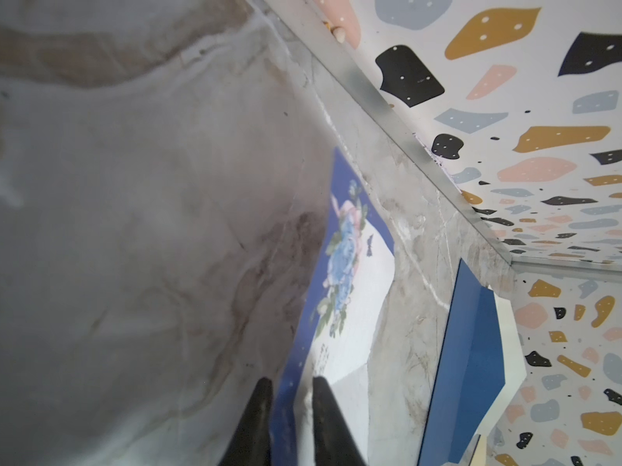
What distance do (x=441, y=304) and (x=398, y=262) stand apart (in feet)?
0.351

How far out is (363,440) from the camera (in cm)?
17.5

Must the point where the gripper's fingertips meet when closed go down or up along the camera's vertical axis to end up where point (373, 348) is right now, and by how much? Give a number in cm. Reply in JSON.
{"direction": "down", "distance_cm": 1.9}

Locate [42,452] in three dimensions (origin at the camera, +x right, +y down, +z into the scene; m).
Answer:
(-0.067, 0.052, 0.059)

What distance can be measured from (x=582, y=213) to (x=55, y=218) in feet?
1.632

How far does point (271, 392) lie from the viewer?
8.1cm

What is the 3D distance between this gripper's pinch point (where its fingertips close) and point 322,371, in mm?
39

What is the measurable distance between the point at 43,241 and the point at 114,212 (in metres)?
0.016

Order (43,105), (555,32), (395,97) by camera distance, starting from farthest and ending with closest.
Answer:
(395,97), (555,32), (43,105)

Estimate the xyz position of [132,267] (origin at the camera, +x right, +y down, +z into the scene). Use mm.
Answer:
(-52, 9, 72)

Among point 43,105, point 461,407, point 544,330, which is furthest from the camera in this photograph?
point 544,330

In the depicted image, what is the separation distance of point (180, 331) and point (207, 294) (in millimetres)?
13

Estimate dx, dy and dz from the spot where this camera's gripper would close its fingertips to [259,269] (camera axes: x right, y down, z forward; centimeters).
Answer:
(-1.5, -4.0, 1.1)

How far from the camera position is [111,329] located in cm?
6.9

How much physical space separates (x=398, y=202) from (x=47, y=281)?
186mm

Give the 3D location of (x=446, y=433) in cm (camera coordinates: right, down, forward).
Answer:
(15.9, 22.3, 31.1)

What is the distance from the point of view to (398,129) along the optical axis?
0.667 feet

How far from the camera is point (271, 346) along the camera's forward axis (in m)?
0.109

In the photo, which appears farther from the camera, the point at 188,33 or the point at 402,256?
the point at 402,256

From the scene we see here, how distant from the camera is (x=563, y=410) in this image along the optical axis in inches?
22.82

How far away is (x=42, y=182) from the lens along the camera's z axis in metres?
0.058

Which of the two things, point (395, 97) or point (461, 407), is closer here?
point (395, 97)

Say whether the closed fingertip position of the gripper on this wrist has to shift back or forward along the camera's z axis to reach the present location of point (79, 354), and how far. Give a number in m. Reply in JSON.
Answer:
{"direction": "back", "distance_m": 0.029}

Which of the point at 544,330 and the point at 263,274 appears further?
the point at 544,330

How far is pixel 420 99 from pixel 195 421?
0.723 feet

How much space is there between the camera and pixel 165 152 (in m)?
0.077

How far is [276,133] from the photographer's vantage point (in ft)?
0.352
